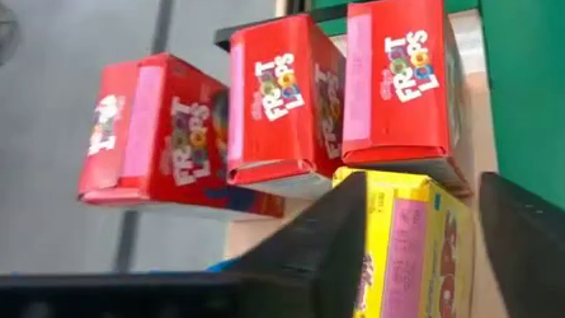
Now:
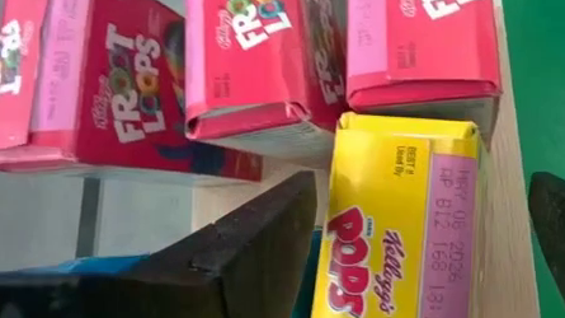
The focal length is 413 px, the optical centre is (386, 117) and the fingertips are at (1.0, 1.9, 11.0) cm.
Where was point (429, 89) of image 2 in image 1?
[398, 152]
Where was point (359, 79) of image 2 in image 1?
[351, 143]
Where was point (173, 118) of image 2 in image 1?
[216, 166]
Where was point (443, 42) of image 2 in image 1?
[408, 118]
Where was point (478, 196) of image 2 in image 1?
[431, 229]
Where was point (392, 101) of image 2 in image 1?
[373, 159]
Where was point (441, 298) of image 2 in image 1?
[398, 300]
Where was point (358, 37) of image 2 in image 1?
[351, 113]
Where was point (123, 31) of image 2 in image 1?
[184, 101]
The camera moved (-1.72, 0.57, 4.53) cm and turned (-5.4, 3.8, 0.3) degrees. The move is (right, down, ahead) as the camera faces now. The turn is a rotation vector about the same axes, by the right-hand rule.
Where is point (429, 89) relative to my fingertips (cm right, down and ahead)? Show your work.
In image 1: (398, 152)
Lens distortion: small
Without the rotation = (398, 152) rotated by (5.4, -3.8, -0.3) degrees = (371, 113)
Parallax in x = 371 - 429 = -58 px
Pixels from centre = 371 - 386 = -15 px
Depth = (focal length × move right - pixels from centre × move ahead) / parallax = (413 × (-1.72) - (-15) × 4.53) / (-58) = (-710.36 - (-67.95)) / (-58) = -642.41 / (-58) = 11.1 cm
Right of the camera = (x - centre x) × depth / focal length = (429 - 386) × 11.1 / 413 = 1.2 cm
Down from the camera = (y - centre y) × depth / focal length = (89 - 117) × 11.1 / 413 = -0.8 cm
Offset = (right, down, depth) - fingertips = (1.2, -0.8, 11.1) - (1.0, 1.9, 11.0) = (0.2, -2.7, 0.1) cm
Between the fingers? no
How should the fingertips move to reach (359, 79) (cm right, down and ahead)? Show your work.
In image 1: (351, 143)
Lens distortion: small
Without the rotation = (351, 143) rotated by (5.4, -3.8, -0.3) degrees = (323, 104)
Parallax in x = 323 - 359 = -36 px
Pixels from centre = 323 - 386 = -63 px
Depth = (focal length × move right - pixels from centre × move ahead) / parallax = (413 × (-1.72) - (-63) × 4.53) / (-36) = (-710.36 - (-285.39)) / (-36) = -424.97 / (-36) = 11.8 cm
Right of the camera = (x - centre x) × depth / focal length = (359 - 386) × 11.8 / 413 = -0.8 cm
Down from the camera = (y - centre y) × depth / focal length = (79 - 117) × 11.8 / 413 = -1.1 cm
Offset = (right, down, depth) - fingertips = (-0.8, -1.1, 11.8) - (1.0, 1.9, 11.0) = (-1.8, -3.0, 0.8) cm
Between the fingers? no
